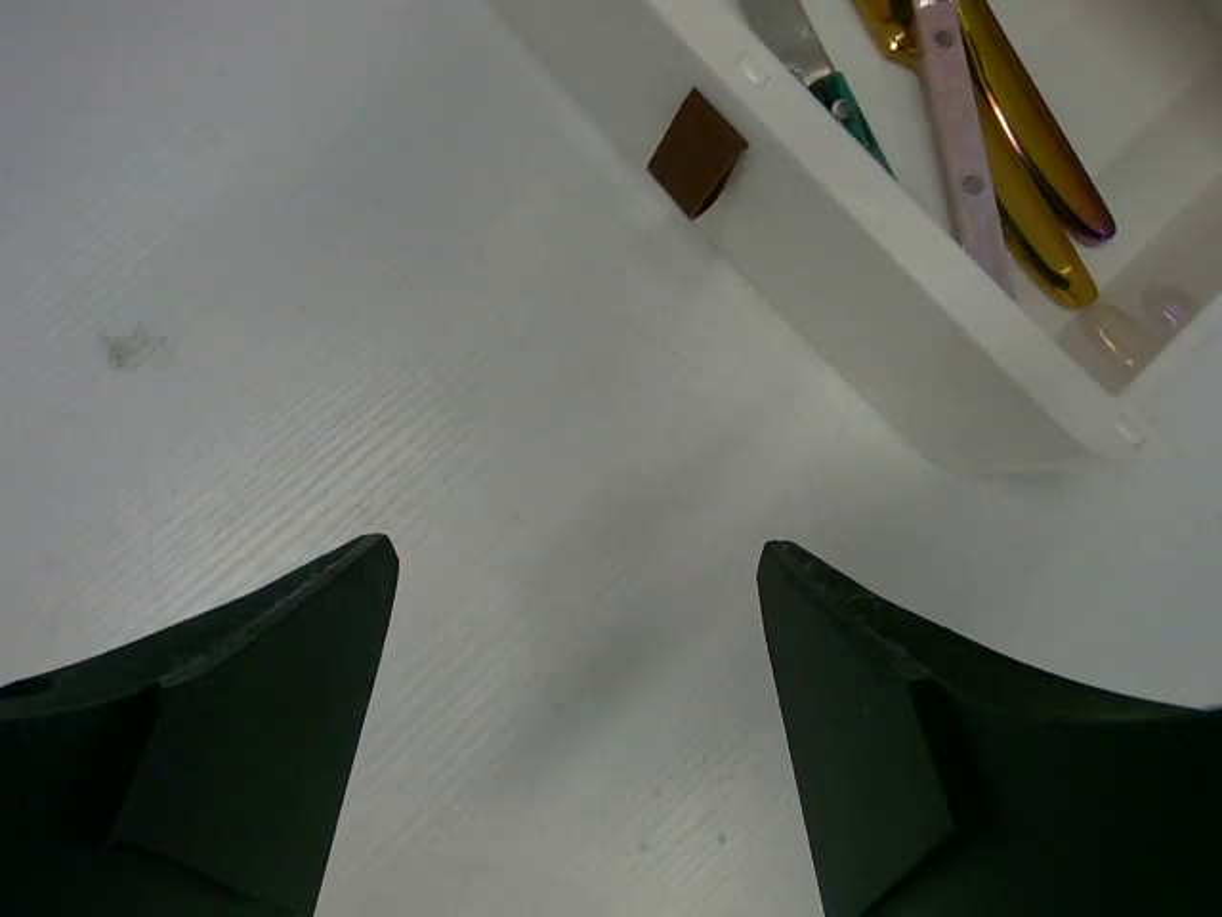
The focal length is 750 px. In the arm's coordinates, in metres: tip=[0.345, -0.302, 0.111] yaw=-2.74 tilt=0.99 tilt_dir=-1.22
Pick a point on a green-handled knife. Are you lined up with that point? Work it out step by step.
Green-handled knife: pixel (795, 37)
Spot straight below the gripper: (566, 554)
Offset right in the image ≈ 0.074 m
Offset up in the image ≈ 0.173 m
Image right, in the arm's axes = (cos(yaw), sin(yaw)) = (cos(-2.74), sin(-2.74)) = (-0.920, -0.391)
Image up, in the arm's axes = (-sin(yaw), cos(yaw)) = (0.391, -0.920)
Move = offset right * image right + offset up * image up = 0.074 * (-0.920, -0.391) + 0.173 * (0.391, -0.920) = (0.000, -0.188) m
New position = tip + move = (0.345, -0.302) + (0.000, -0.188) = (0.345, -0.490) m
Length of the move = sqrt(0.000^2 + (-0.188)^2) = 0.188 m
Lined up (within 0.02 m)? 0.188 >= 0.02, so no
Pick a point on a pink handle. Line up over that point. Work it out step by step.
Pink handle: pixel (948, 37)
Spot straight below the gripper: (566, 554)
Offset right in the image ≈ 0.121 m
Offset up in the image ≈ 0.167 m
Image right, in the arm's axes = (cos(yaw), sin(yaw)) = (cos(-2.74), sin(-2.74)) = (-0.920, -0.391)
Image up, in the arm's axes = (-sin(yaw), cos(yaw)) = (0.391, -0.920)
Move = offset right * image right + offset up * image up = 0.121 * (-0.920, -0.391) + 0.167 * (0.391, -0.920) = (-0.046, -0.201) m
New position = tip + move = (0.345, -0.302) + (-0.046, -0.201) = (0.299, -0.503) m
Length of the move = sqrt((-0.046)^2 + (-0.201)^2) = 0.206 m
Lined up before moving (within 0.02 m)? 0.206 >= 0.02, so no
